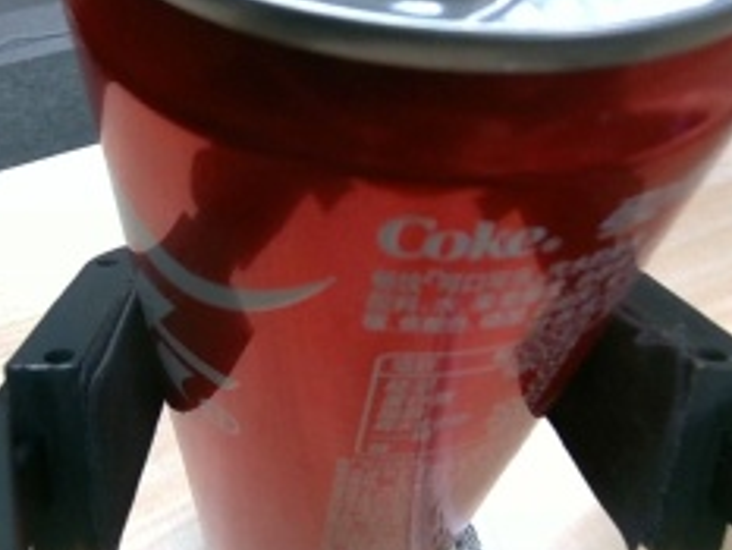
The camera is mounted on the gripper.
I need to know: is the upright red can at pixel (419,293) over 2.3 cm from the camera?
yep

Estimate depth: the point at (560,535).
The camera is 18.8 cm from the point at (560,535).

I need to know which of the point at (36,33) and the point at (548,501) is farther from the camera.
The more distant is the point at (36,33).

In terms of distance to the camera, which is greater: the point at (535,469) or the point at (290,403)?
That would be the point at (535,469).

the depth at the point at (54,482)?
Its depth is about 6.9 cm.

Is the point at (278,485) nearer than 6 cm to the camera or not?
nope

